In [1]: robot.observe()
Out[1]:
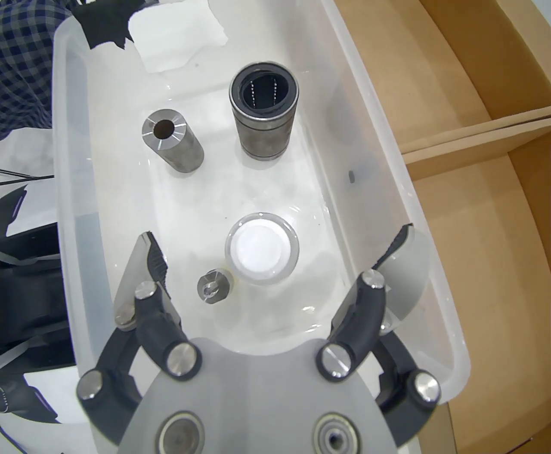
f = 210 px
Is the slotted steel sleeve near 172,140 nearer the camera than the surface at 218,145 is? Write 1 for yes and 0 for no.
1
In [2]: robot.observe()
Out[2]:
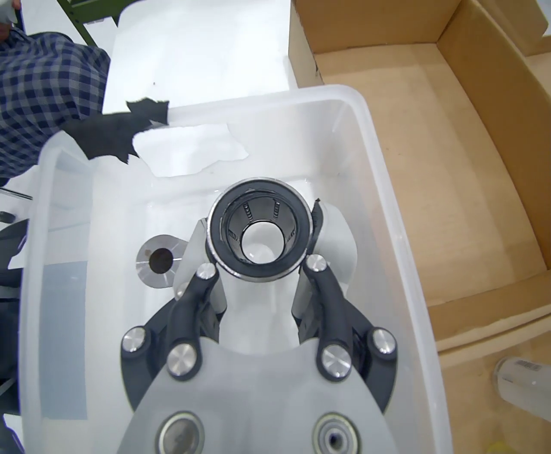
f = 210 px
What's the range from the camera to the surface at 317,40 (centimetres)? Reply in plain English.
I'd say 23.0 cm.
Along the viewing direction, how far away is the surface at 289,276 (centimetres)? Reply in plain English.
Its depth is about 18.6 cm.
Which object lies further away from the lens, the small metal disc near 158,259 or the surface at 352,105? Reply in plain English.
The small metal disc near 158,259 is the farther one.
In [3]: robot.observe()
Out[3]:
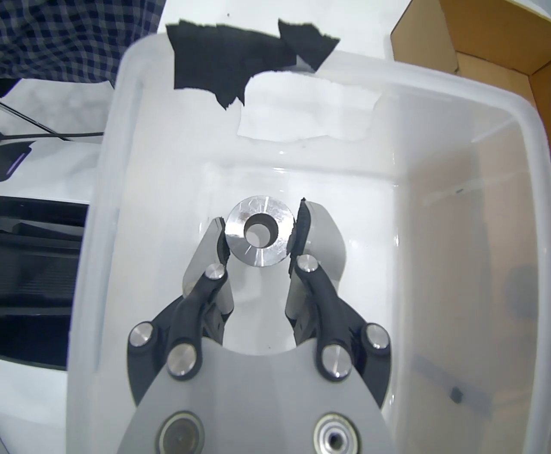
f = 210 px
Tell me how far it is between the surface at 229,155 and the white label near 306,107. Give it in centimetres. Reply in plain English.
Around 7.8 cm, point to point.
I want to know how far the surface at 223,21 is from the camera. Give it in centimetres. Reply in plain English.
That's 19.7 cm.
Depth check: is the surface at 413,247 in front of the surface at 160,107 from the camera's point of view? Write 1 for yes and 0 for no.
0
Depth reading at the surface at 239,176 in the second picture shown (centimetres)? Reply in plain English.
Its depth is about 19.3 cm.
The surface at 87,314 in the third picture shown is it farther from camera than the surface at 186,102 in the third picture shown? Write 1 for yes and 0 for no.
0
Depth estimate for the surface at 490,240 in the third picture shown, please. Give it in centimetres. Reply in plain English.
About 10.2 cm from the camera.
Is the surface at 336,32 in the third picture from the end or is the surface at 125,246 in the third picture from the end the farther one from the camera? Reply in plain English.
The surface at 125,246 in the third picture from the end is the more distant one.
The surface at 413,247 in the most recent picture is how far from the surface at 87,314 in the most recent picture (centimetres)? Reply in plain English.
My estimate is 20.1 cm.
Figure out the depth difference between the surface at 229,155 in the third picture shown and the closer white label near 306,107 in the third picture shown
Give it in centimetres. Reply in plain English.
5.8 cm.
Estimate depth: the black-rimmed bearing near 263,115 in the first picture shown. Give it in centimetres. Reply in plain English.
It's 14.7 cm away.
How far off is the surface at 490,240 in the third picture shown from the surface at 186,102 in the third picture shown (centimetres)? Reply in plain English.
I get 18.1 cm.
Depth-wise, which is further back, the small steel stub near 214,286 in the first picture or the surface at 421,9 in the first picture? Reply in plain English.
The surface at 421,9 in the first picture sits farther back.
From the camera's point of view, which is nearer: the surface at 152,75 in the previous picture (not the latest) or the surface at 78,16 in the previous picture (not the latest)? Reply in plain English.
the surface at 152,75 in the previous picture (not the latest)
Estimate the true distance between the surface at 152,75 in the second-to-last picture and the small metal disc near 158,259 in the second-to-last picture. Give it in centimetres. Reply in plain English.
25.1 cm
